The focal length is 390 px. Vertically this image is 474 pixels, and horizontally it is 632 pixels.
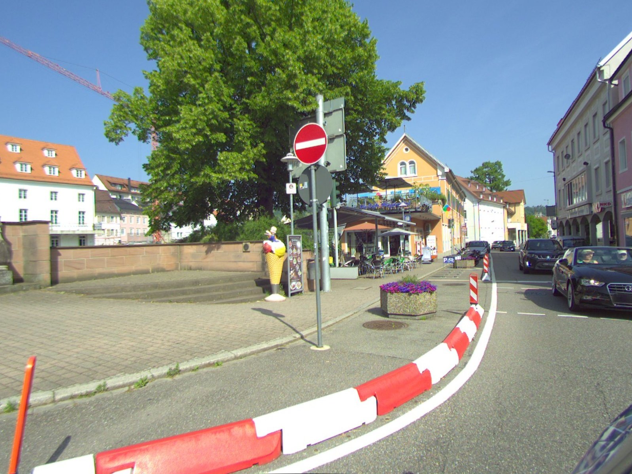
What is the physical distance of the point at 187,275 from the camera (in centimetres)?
1148

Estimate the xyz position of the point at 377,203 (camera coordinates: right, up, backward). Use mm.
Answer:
(4679, 2487, -30338)

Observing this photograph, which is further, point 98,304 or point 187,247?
point 187,247

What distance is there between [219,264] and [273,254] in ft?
11.7

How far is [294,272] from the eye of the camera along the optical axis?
11306mm

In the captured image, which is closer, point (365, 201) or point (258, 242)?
point (258, 242)

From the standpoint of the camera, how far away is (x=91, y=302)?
27.4 feet

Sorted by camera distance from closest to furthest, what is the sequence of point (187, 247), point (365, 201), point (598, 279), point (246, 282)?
point (598, 279)
point (246, 282)
point (187, 247)
point (365, 201)

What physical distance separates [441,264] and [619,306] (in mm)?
18568

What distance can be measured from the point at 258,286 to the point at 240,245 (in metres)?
2.27

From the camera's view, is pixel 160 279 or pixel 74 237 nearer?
pixel 160 279

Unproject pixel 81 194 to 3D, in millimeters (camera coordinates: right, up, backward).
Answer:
(-36223, 6318, -59353)

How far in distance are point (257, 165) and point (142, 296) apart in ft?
23.0

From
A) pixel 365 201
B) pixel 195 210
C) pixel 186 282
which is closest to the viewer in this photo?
pixel 186 282

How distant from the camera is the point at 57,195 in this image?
186 feet

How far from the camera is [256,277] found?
1207 cm

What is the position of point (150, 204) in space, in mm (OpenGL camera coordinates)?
(-6918, 1304, -16176)

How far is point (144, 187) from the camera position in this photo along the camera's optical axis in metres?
16.5

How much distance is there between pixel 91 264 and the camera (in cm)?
1133

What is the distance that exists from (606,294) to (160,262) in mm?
12349

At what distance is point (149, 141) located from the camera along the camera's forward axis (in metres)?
15.4

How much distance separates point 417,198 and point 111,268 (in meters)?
22.7

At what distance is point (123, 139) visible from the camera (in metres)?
14.0
